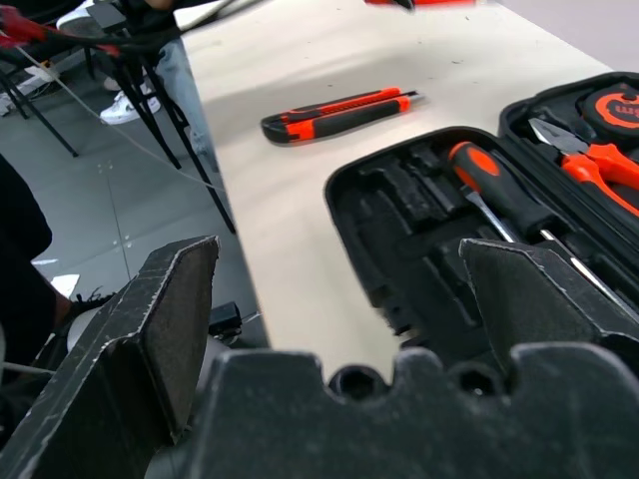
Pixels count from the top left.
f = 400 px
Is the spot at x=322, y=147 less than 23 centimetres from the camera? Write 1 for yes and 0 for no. 0
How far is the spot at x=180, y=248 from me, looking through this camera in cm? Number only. 8.1
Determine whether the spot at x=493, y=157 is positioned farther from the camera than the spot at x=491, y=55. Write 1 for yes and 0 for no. 0
